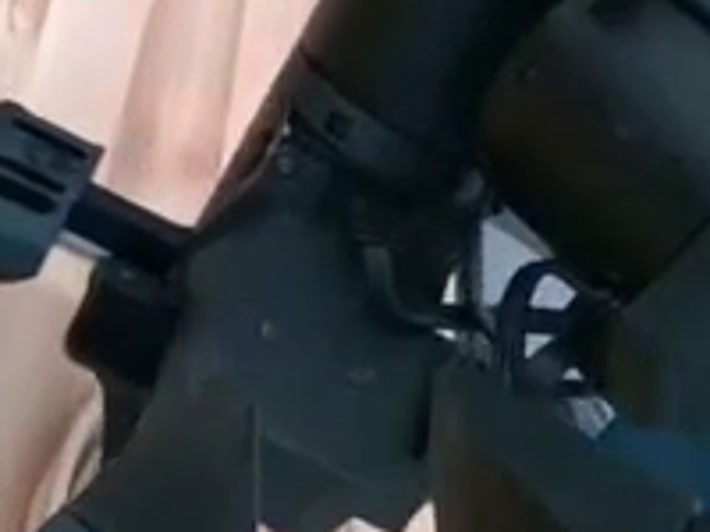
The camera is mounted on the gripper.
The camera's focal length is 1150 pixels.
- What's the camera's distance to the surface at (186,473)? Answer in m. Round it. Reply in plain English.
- The distance between the lens and the surface at (186,473) is 0.08 m.
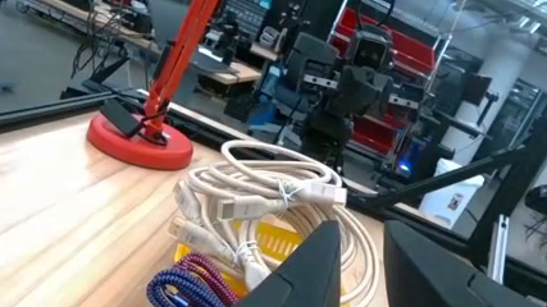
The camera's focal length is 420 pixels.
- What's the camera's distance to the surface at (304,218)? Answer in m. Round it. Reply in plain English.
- The distance between the lens and the surface at (304,218) is 0.41 m.
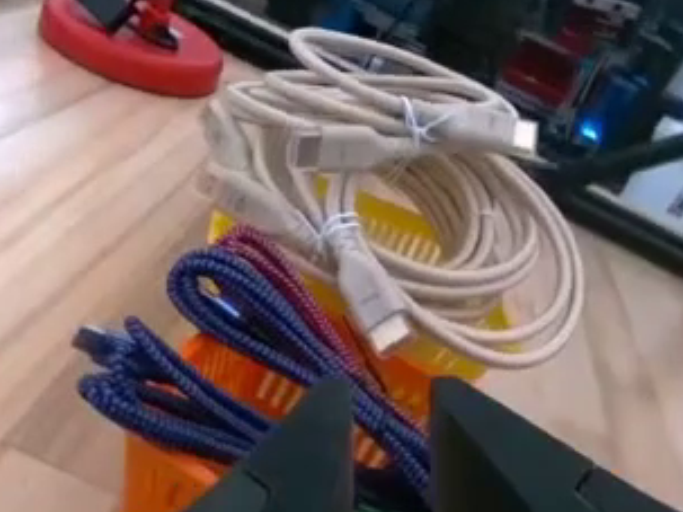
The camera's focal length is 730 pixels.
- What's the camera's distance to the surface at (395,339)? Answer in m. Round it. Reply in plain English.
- The distance between the lens and the surface at (395,339) is 0.28 m.
